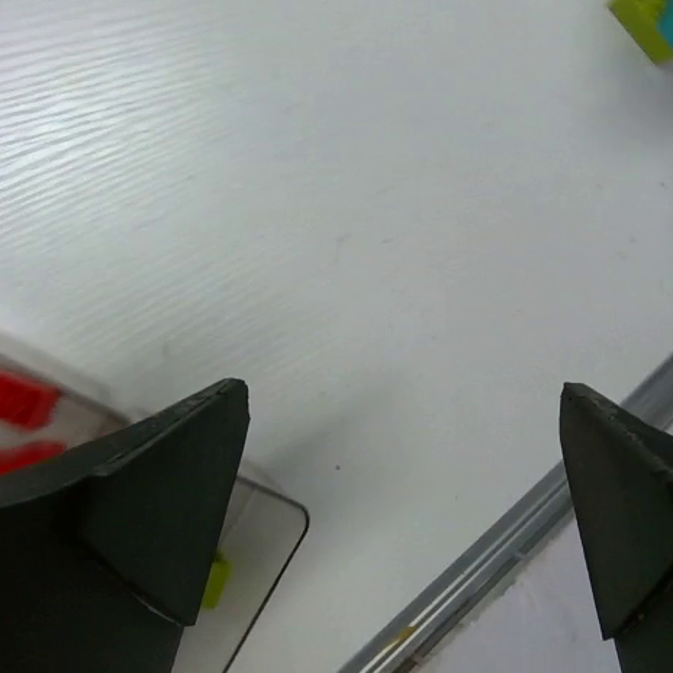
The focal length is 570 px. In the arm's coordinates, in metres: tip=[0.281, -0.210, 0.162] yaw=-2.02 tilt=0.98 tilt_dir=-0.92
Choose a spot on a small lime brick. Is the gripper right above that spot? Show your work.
Small lime brick: at (637, 5)
Spot straight below the gripper: (241, 352)
Gap right in the image ≈ 0.261 m
Gap up in the image ≈ 0.226 m
Image right, in the arm's axes = (cos(yaw), sin(yaw)) = (cos(-2.02), sin(-2.02)) = (-0.434, -0.901)
Image up, in the arm's axes = (-sin(yaw), cos(yaw)) = (0.901, -0.434)
Move = gap right × image right + gap up × image up = 0.261 × (-0.434, -0.901) + 0.226 × (0.901, -0.434) = (0.090, -0.333) m
New position = tip + move = (0.281, -0.210) + (0.090, -0.333) = (0.371, -0.543) m
Distance to move = √(0.090² + (-0.333)²) = 0.345 m
Lined up (within 0.02 m)? 0.345 ≥ 0.02, so no
